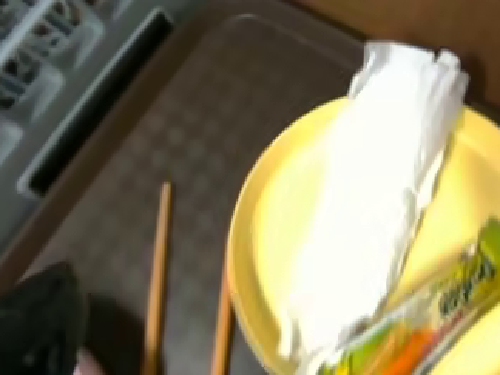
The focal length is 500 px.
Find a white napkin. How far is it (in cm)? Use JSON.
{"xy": [391, 128], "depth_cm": 28.5}
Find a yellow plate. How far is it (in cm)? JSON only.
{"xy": [489, 182], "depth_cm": 29.4}
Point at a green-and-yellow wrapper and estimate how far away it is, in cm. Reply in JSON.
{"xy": [377, 368], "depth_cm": 25.2}
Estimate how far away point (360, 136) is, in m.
0.294
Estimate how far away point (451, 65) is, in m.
0.278
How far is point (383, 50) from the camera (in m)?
0.291
